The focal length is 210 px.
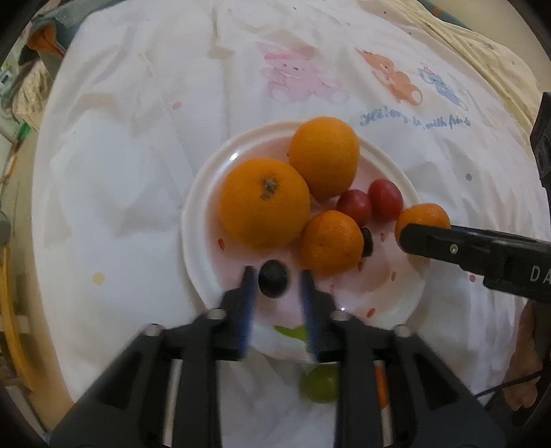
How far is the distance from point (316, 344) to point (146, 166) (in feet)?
0.590

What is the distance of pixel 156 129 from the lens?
0.167 m

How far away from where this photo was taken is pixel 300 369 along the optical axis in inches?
5.03

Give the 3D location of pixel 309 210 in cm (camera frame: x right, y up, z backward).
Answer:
(2.2, 0.7, -14.1)

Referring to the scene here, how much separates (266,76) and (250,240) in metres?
0.202

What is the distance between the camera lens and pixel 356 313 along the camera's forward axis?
0.142m

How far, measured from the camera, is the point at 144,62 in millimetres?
192

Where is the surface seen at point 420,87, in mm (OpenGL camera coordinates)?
(249, 231, -247)

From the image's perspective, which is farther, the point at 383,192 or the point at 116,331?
the point at 383,192

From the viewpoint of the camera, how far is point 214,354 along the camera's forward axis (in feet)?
0.200

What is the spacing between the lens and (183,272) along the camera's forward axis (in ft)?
0.444

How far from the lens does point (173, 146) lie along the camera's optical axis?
0.164 meters

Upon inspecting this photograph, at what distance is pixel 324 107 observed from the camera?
210mm

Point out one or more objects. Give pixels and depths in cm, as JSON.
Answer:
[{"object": "small mandarin", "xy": [332, 240], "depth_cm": 13.3}, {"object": "dark blueberry", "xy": [273, 278], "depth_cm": 11.9}, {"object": "white plate", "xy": [196, 221], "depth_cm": 14.0}, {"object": "green grape", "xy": [319, 383], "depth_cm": 11.3}, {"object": "big orange", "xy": [264, 203], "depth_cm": 11.9}]

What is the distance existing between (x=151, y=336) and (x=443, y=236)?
147 millimetres

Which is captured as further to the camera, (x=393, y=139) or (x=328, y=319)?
(x=393, y=139)

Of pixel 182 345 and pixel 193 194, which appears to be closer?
pixel 182 345

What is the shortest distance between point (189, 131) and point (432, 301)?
276 millimetres
